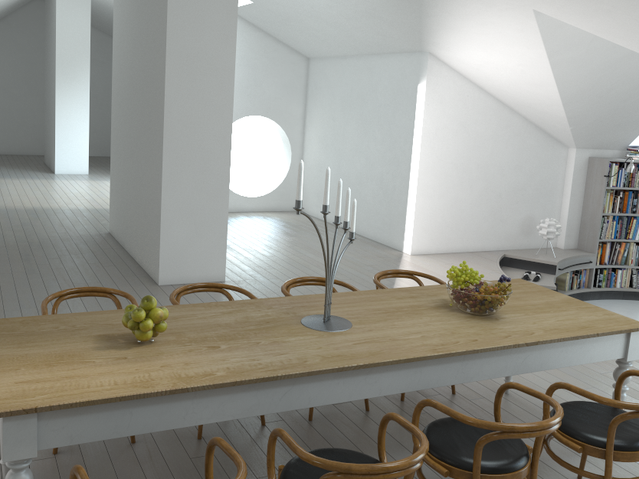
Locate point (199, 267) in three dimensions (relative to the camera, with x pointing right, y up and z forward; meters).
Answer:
(-1.23, -0.29, 6.94)

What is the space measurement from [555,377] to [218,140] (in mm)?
3763

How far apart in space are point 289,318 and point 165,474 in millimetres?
1006

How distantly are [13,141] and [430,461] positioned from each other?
17389 mm

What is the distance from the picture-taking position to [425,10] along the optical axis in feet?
23.7

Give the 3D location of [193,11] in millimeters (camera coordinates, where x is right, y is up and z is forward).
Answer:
(-1203, 2183, 6348)

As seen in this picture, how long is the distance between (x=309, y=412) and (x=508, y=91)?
231 inches

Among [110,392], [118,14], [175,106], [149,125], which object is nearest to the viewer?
[110,392]

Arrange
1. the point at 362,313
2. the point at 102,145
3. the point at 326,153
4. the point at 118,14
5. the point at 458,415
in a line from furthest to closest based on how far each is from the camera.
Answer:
the point at 102,145 → the point at 326,153 → the point at 118,14 → the point at 362,313 → the point at 458,415

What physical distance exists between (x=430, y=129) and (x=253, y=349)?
6177 mm

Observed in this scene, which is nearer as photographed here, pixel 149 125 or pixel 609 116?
pixel 149 125

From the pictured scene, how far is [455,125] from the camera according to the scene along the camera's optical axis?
8.87 m

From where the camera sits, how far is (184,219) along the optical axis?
6.75m

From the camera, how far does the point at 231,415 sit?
9.20 ft

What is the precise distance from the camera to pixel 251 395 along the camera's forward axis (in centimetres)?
283

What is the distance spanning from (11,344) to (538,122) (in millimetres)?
8039

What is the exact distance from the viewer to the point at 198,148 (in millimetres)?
6661

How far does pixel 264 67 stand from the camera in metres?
11.0

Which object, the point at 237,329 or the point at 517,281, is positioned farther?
the point at 517,281

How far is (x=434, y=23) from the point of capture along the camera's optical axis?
24.5 ft

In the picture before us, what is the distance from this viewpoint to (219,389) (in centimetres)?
275

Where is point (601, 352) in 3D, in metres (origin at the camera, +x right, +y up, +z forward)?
(1.54, -0.61, 3.79)

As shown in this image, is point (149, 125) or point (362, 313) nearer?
point (362, 313)
